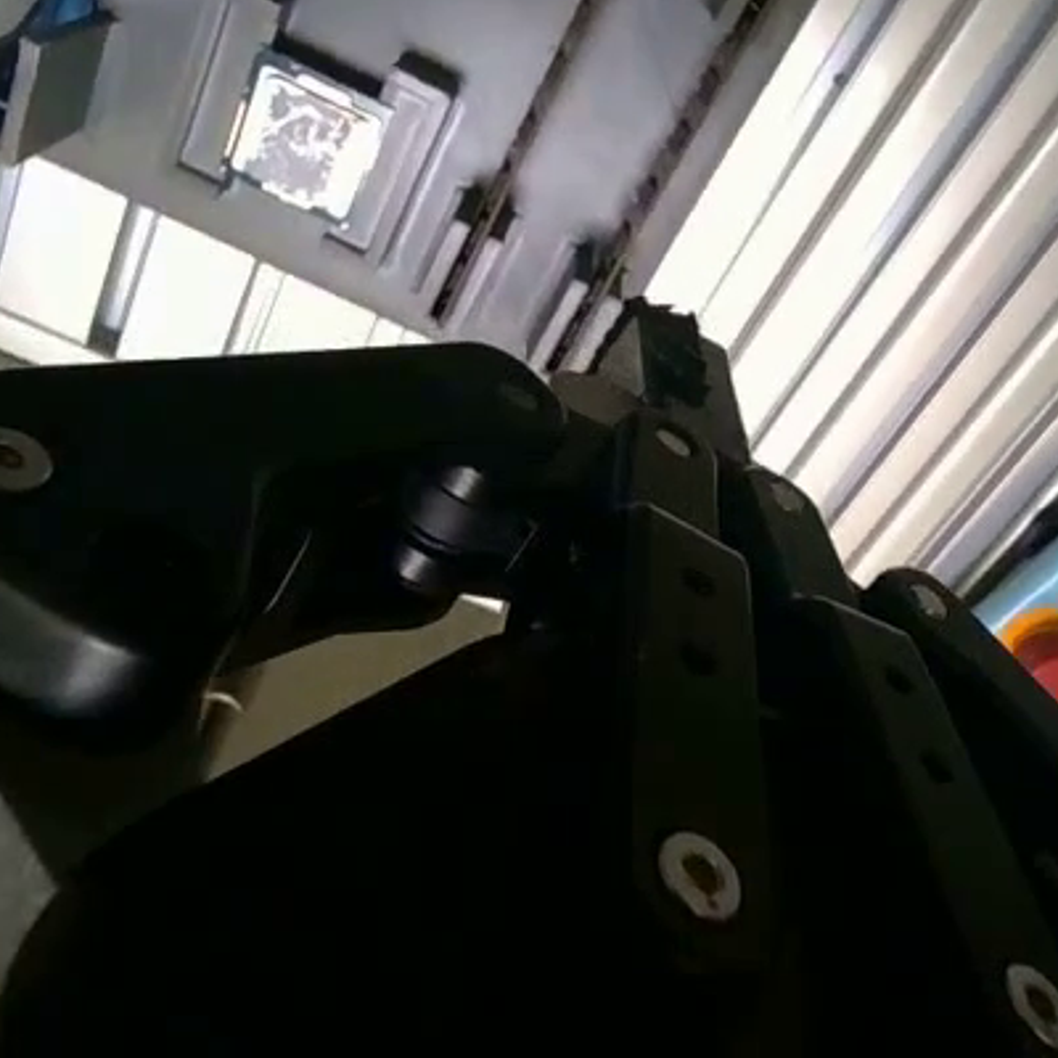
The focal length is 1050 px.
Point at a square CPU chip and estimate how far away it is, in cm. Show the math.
Location: (305, 138)
Edge pixels: (243, 108), (368, 171)
Size in pixels = sqrt((368 - 243)**2 + (171 - 108)**2) = 140 px
Real size ~ 3.6 cm
Distance from the camera = focal length * real size / size in pixels = 1050 * 3.6 / 140 = 27.0 cm
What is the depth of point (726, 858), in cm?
6.5
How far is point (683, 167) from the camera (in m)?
0.29
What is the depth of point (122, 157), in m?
0.29
